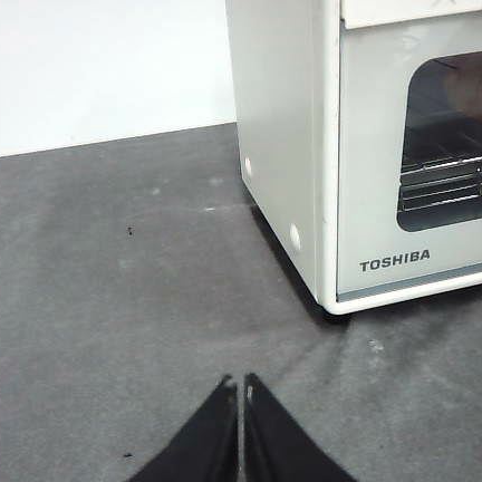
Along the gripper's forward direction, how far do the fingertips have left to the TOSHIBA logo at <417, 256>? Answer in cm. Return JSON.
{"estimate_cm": 15.3}
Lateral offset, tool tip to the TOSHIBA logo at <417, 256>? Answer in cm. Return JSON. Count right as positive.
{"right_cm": 9.8}
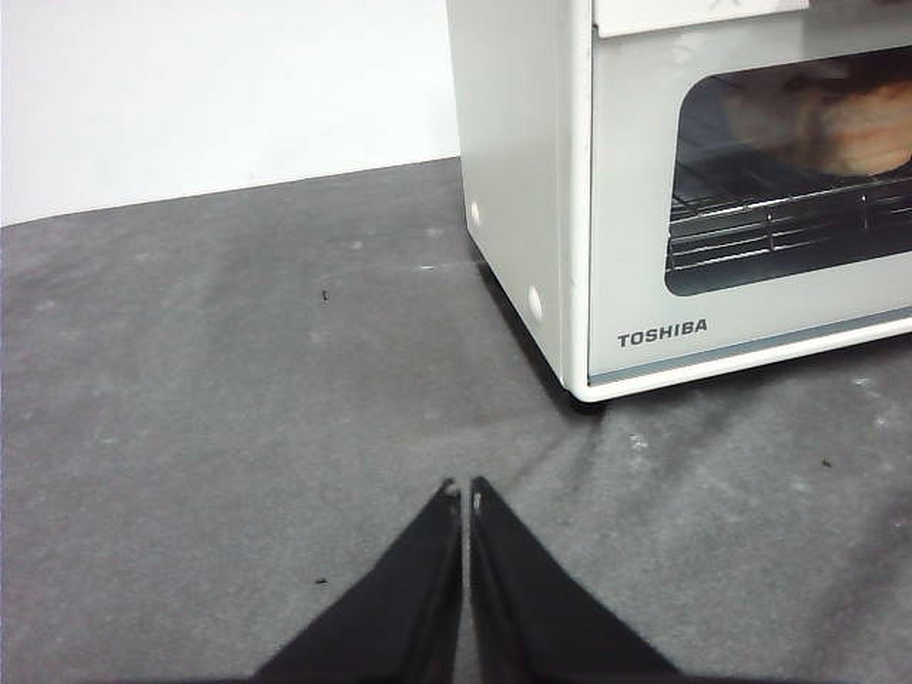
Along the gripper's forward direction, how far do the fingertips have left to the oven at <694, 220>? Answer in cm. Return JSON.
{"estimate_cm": 14.2}
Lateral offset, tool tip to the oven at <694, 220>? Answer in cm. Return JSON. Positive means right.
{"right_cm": 9.0}
